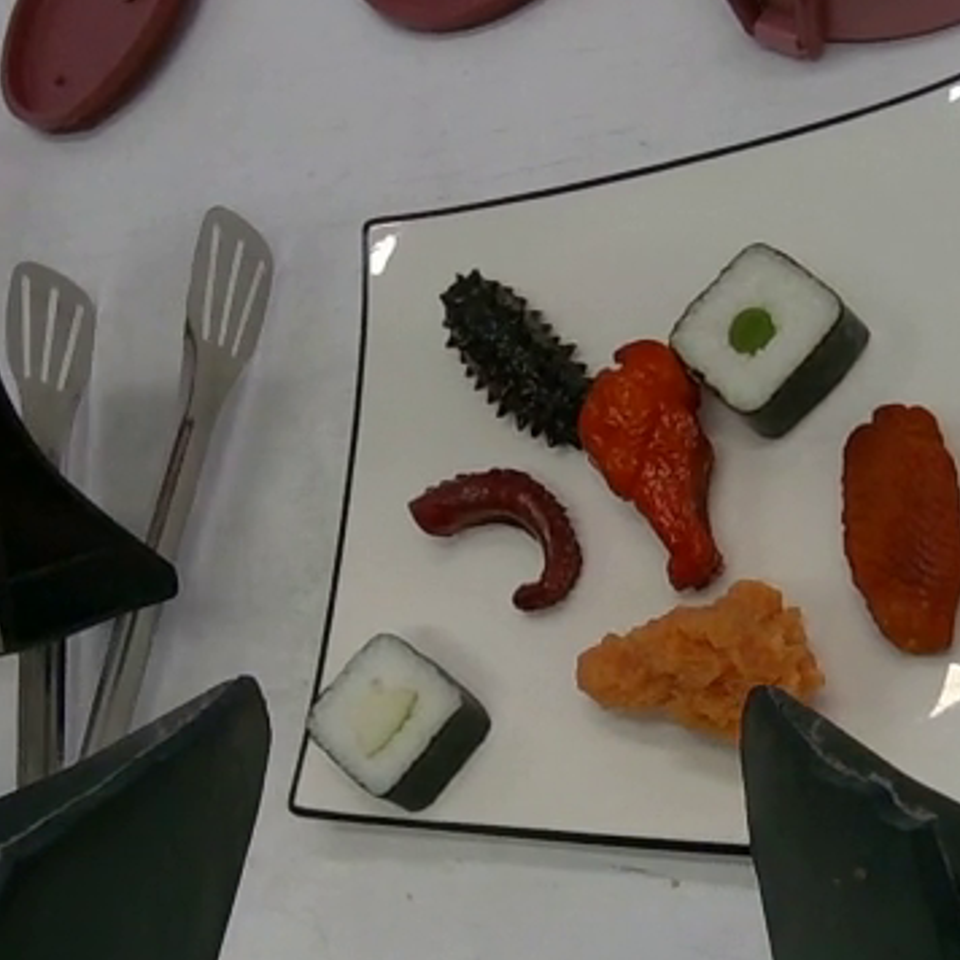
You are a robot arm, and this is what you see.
How wide is the sushi cube located at column 397, row 724, so I know how far to open the claw (inches)? around 1.8 inches
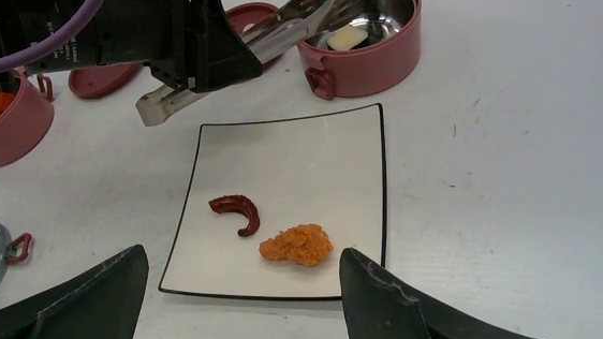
How wide is the white plate, so I know how far to open the claw (inches)? around 8.4 inches
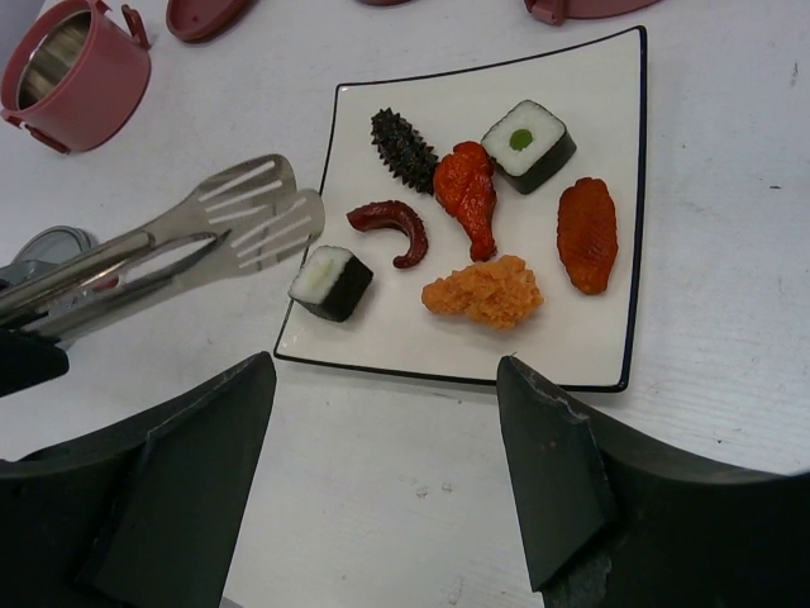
How wide is the food located at column 529, row 145, so I know how far to open the claw (inches)? around 1.7 inches
